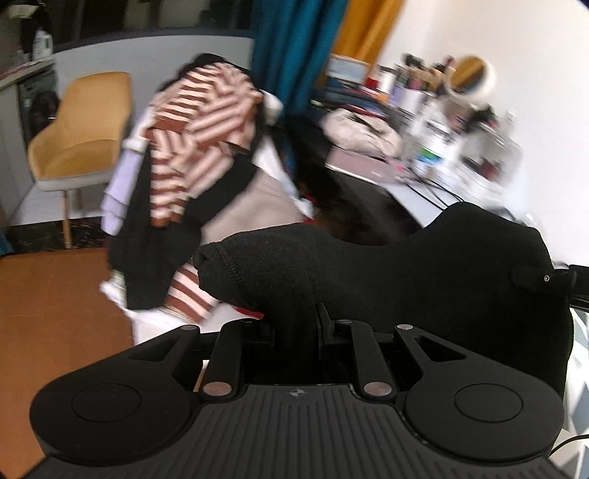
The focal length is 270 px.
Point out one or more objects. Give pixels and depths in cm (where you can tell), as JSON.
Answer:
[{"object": "mustard-yellow chair", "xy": [81, 125], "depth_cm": 103.4}, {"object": "teal curtain", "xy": [294, 51], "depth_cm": 78.9}, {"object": "ochre curtain", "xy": [368, 26], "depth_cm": 81.1}, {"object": "plain black garment", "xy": [368, 272]}, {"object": "shirt", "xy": [198, 129], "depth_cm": 55.5}]

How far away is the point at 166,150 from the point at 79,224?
1.23 meters

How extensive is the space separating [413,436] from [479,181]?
85.0cm

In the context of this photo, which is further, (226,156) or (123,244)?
(226,156)

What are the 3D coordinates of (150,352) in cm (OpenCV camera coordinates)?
(-4.7, 3.5, 7.5)

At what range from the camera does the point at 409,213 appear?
0.57 meters

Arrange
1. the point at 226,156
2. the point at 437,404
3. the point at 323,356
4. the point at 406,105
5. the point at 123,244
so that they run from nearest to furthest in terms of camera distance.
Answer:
1. the point at 437,404
2. the point at 323,356
3. the point at 123,244
4. the point at 226,156
5. the point at 406,105

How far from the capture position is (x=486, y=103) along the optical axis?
25.94 inches

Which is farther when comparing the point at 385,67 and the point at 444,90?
the point at 385,67

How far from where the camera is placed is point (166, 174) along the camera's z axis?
0.51 m

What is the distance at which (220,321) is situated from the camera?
491 mm

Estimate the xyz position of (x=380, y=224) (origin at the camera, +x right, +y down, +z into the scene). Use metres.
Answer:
(0.167, -0.038, 0.527)

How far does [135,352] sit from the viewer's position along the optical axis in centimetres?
7.1

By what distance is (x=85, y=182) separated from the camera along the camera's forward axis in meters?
0.92

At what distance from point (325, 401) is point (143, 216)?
54.8 cm

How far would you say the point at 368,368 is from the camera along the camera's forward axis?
0.222 ft

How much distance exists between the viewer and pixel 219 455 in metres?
0.04

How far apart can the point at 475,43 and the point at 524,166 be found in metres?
0.51
